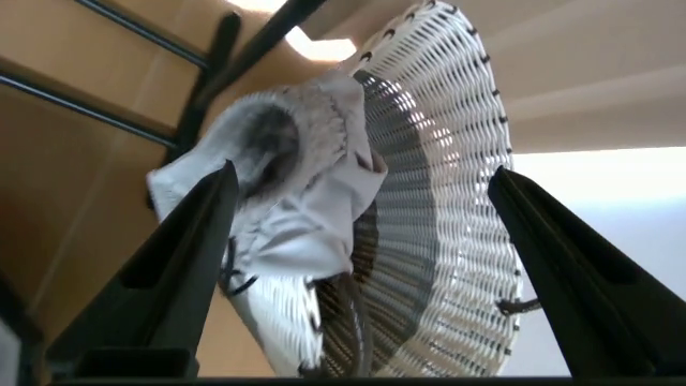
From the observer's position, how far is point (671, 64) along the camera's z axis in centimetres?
51.3

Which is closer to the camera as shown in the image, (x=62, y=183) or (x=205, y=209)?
(x=205, y=209)

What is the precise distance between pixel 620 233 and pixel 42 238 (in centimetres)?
100.9

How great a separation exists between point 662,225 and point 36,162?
1.034 meters

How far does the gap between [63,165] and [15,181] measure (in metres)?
0.058

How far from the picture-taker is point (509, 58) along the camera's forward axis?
62.4cm

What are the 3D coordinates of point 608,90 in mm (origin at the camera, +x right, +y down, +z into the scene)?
(476, -185, 608)

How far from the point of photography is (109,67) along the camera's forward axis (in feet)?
1.658

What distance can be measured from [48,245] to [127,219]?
0.343ft

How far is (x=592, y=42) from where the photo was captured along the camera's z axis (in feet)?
1.713

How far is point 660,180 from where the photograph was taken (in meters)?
0.629

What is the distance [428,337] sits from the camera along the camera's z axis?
0.511 meters

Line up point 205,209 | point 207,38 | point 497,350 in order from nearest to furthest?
point 205,209
point 497,350
point 207,38

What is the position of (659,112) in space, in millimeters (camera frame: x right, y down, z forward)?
(540, -139, 578)

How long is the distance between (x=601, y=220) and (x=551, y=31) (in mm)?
427

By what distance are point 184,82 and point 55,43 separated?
169 mm

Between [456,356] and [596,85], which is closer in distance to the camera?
[456,356]

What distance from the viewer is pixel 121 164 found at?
0.531 metres

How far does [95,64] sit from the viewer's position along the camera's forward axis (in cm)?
49.6

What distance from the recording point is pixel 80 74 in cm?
48.9

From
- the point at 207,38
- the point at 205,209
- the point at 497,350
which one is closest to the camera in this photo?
the point at 205,209

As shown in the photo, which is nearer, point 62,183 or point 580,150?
point 62,183

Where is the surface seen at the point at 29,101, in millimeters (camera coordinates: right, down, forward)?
(-427, -127, 463)
